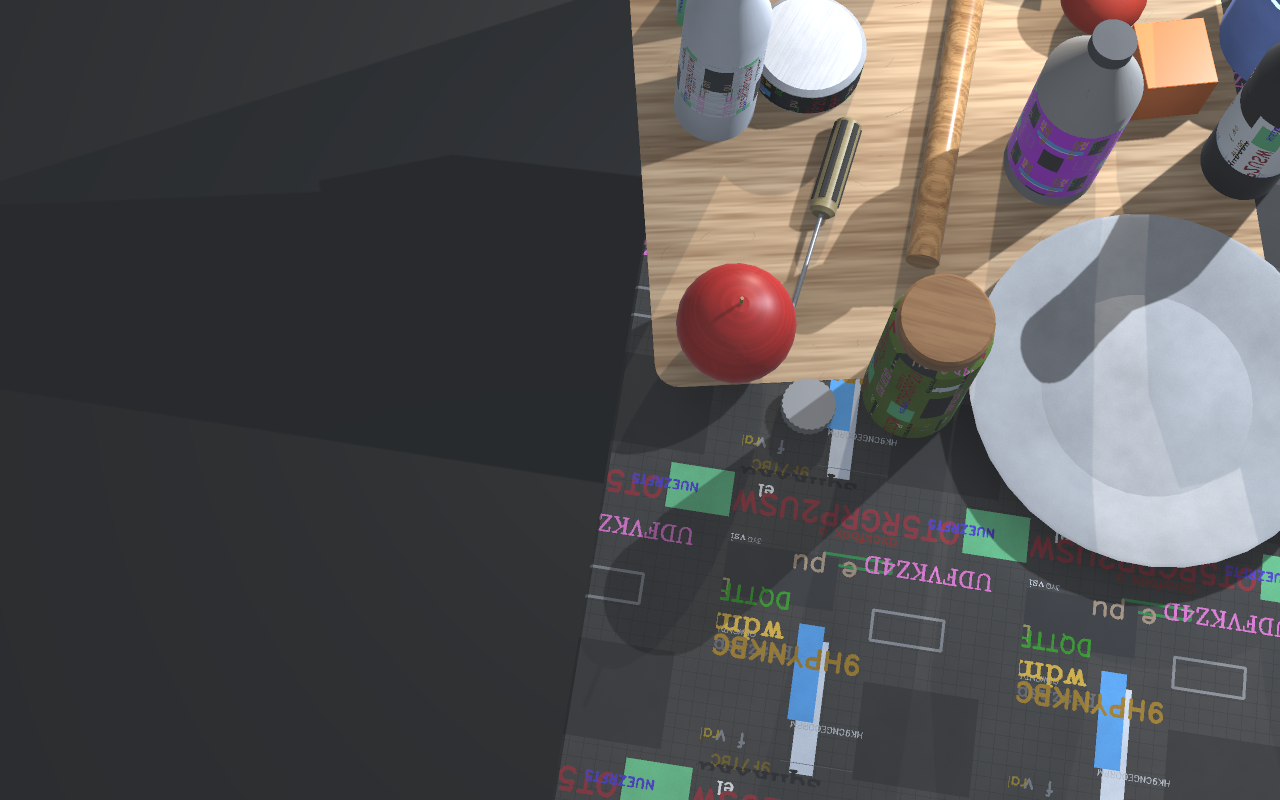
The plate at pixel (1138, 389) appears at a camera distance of 1.48 m.
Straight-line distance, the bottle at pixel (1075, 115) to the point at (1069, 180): 0.09 m.
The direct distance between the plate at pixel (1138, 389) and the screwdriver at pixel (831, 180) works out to 0.27 m.
